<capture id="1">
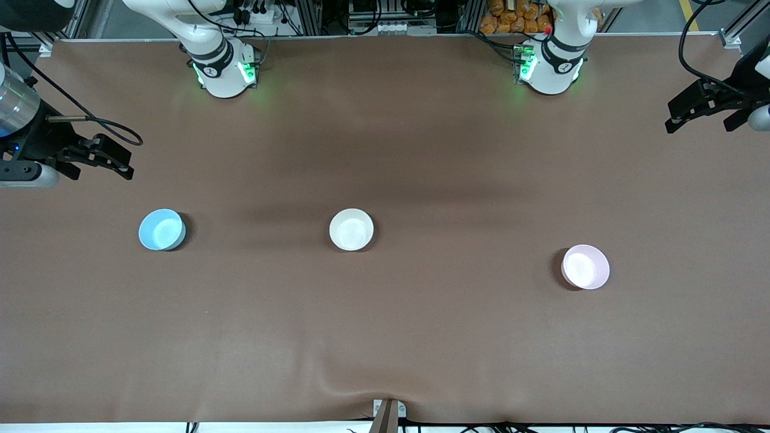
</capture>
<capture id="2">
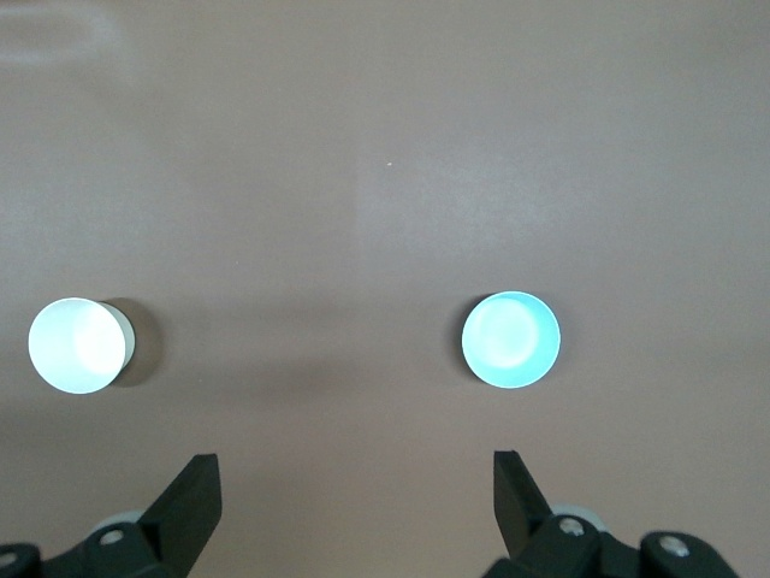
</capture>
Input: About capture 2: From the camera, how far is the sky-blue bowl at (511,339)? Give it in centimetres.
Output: 60.0cm.
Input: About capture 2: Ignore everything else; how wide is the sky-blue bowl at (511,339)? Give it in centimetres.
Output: 12.2cm.
